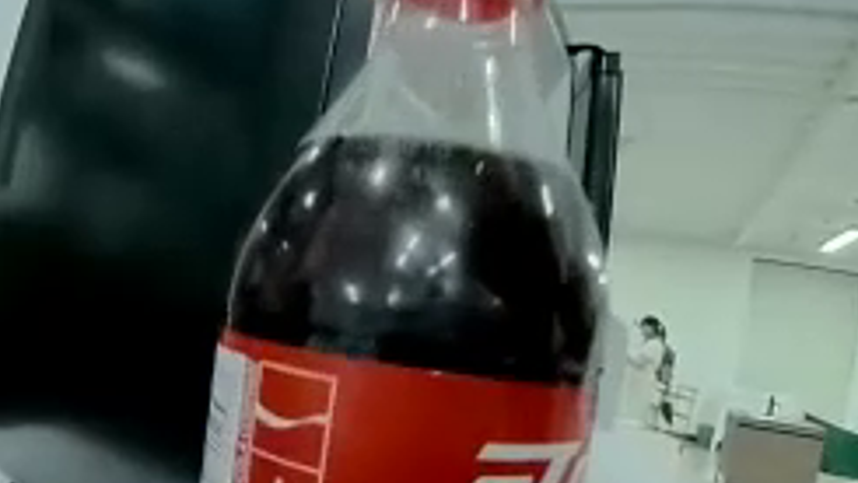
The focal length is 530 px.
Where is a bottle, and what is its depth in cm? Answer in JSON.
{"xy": [400, 376], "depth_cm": 7.3}
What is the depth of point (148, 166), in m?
0.238
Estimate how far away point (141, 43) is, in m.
0.253
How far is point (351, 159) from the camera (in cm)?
8.4
